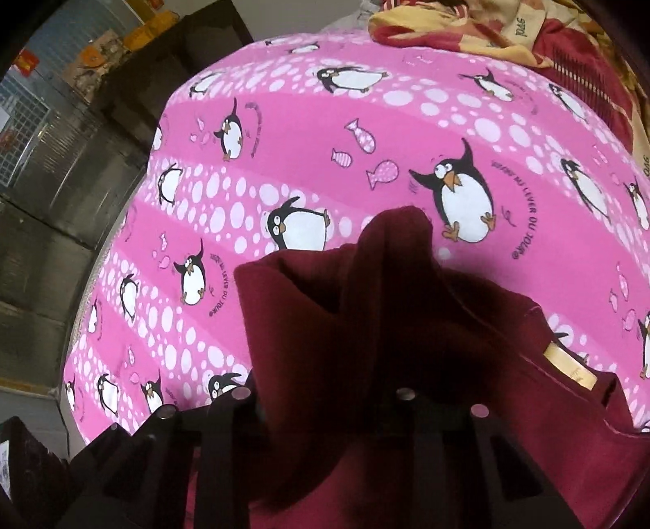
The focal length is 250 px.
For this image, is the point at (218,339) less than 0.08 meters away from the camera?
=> No
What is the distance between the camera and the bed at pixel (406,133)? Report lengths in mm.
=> 130
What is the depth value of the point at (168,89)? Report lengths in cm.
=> 126.1
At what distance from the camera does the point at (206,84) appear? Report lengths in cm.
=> 21.6
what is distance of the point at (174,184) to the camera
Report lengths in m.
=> 0.241
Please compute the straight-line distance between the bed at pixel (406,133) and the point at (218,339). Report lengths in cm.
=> 20.2
